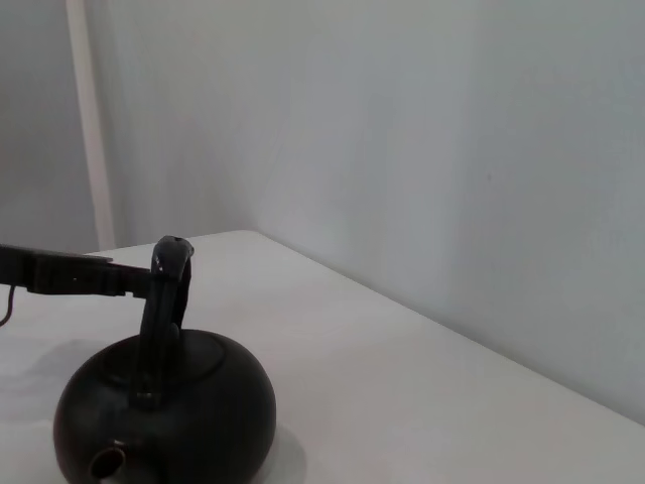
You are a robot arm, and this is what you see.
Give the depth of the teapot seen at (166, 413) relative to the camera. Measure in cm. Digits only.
32.6
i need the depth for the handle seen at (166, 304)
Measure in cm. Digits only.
34.5
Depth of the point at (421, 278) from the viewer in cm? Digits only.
61.5
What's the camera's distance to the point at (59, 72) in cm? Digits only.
153.0
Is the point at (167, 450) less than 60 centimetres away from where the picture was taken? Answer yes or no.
Yes.
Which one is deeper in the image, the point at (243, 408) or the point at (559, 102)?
point at (559, 102)
